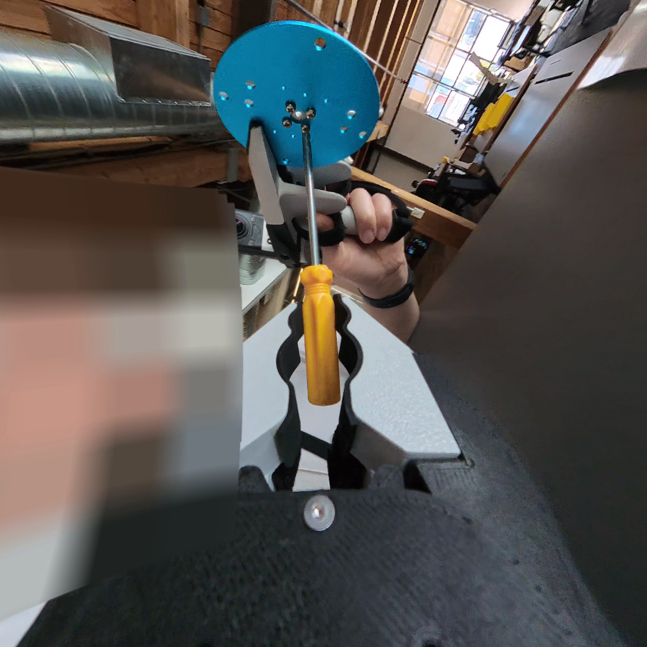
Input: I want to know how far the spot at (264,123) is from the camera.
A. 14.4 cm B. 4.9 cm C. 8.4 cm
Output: A
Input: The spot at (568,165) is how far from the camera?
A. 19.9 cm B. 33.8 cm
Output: A
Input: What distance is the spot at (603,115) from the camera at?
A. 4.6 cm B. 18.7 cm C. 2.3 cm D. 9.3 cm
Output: B
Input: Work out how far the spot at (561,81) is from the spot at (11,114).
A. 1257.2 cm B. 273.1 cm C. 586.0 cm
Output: B
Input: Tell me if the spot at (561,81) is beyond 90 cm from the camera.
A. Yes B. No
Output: A
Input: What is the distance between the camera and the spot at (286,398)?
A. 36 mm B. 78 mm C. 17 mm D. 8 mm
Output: B
